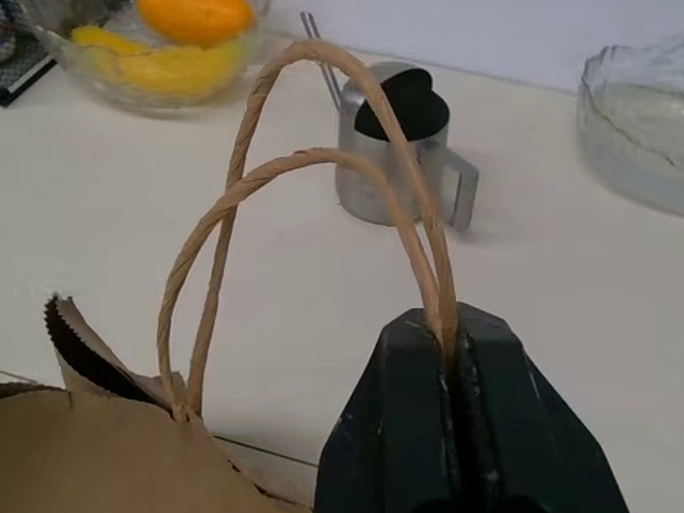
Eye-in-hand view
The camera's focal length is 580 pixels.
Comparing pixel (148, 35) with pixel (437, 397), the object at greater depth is pixel (148, 35).
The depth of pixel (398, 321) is 8.5 cm.
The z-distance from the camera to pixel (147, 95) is 47.1 cm.
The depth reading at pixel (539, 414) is 6.4 cm.
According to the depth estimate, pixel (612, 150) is 42.1 cm from the camera.
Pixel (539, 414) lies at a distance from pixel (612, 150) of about 41.2 cm.
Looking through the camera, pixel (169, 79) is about 46.0 cm away.
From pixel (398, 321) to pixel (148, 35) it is 52.5 cm.
